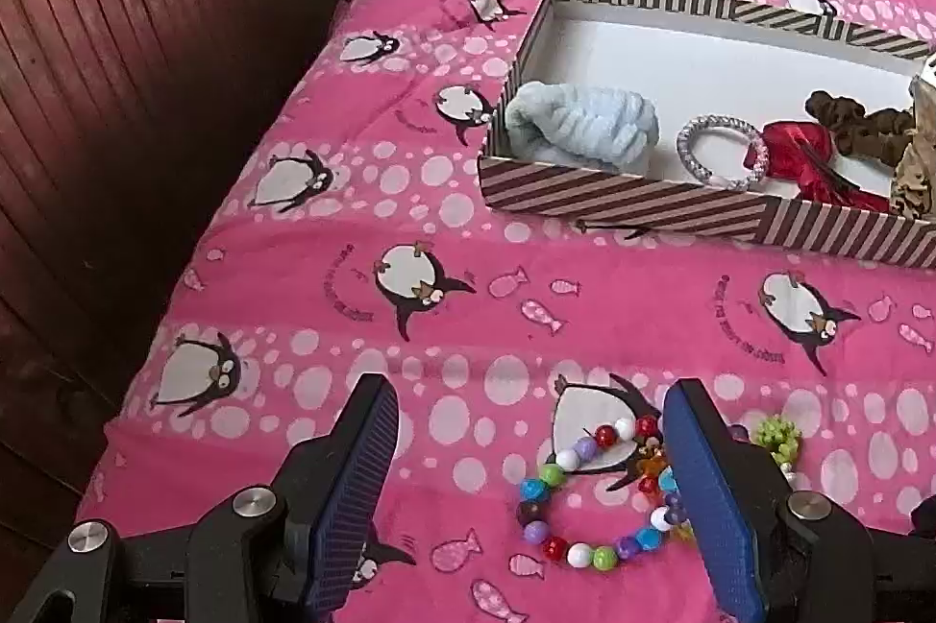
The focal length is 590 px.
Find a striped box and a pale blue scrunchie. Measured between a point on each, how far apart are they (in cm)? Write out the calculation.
Striped box: at (596, 201), depth ~ 29.7 cm
Pale blue scrunchie: at (585, 127), depth ~ 30.9 cm
Offset in the image plane ~ 4.1 cm
Depth offset = 30.9 - 29.7 = 1.2 cm
Straight-line distance = sqrt(offset in the image plane**2 + depth offset**2) = sqrt(4.1**2 + 1.2**2) = 4.3 cm
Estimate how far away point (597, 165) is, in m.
0.312
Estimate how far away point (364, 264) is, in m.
0.295
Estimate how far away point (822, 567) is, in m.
0.062
